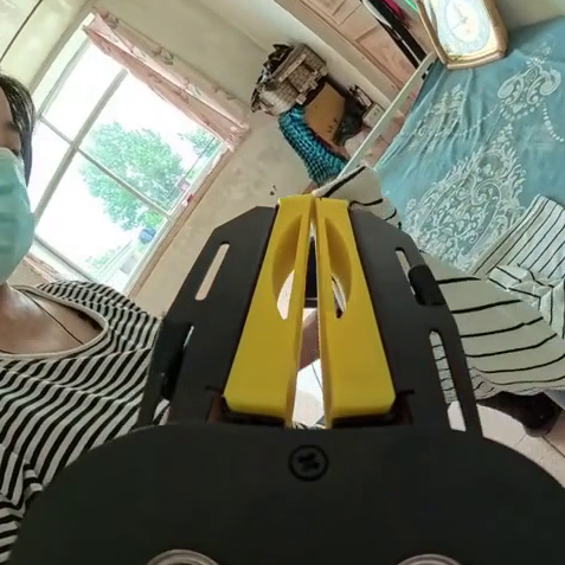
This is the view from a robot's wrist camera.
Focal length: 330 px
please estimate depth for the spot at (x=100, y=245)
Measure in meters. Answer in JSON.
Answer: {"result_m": 3.800}
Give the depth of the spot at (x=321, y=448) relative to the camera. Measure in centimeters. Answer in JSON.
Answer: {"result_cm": 5.4}
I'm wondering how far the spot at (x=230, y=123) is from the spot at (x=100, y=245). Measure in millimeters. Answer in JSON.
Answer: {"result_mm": 2196}
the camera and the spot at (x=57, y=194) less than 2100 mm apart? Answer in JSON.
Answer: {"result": false}
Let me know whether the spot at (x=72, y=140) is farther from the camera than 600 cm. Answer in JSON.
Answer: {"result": false}
